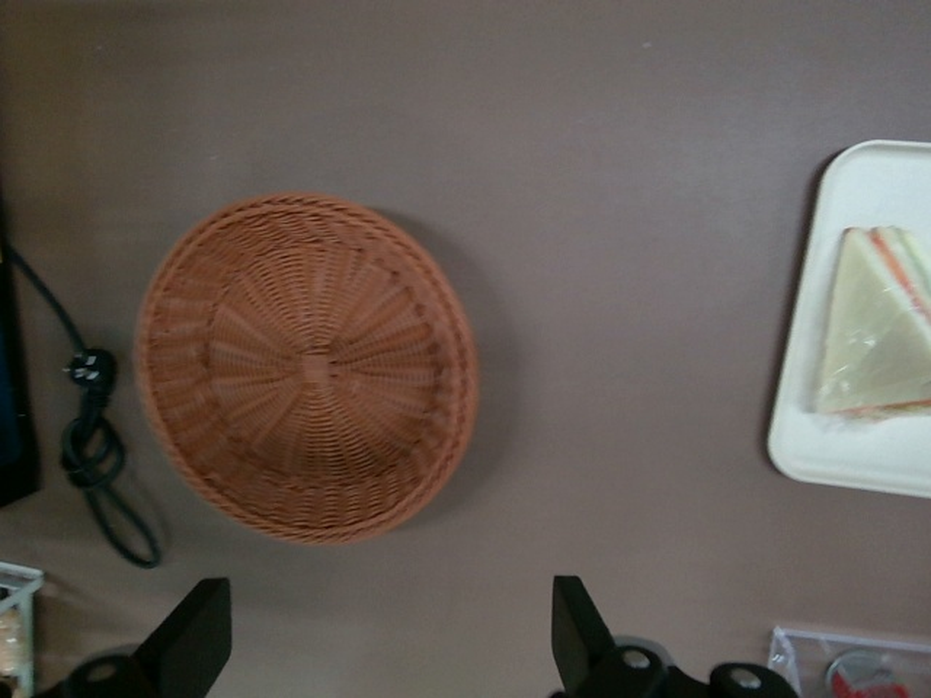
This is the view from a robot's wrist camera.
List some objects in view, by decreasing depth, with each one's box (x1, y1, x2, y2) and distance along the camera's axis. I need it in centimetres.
- black coiled cable: [4, 244, 161, 569], 55.4 cm
- black electronic device: [0, 195, 39, 506], 54.6 cm
- brown wicker basket: [137, 193, 477, 544], 49.8 cm
- clear plastic container: [768, 627, 931, 698], 49.2 cm
- wrapped sandwich: [815, 227, 931, 417], 43.9 cm
- white tray: [768, 141, 931, 497], 42.2 cm

